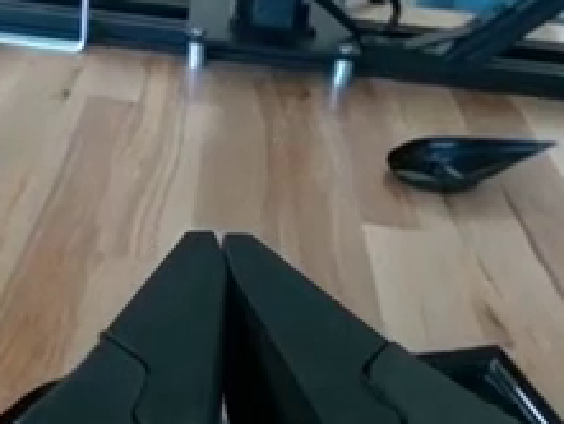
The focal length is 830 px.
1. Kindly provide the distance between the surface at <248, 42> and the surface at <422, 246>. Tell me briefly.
9.1 inches
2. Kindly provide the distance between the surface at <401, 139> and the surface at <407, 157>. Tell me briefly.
1.5 inches
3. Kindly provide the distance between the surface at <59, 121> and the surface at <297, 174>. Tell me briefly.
5.8 inches
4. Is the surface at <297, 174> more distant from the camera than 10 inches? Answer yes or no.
Yes
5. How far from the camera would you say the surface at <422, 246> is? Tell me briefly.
Around 17.4 inches.
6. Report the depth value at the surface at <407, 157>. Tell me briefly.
About 20.1 inches from the camera.
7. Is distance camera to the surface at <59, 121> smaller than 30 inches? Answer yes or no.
Yes
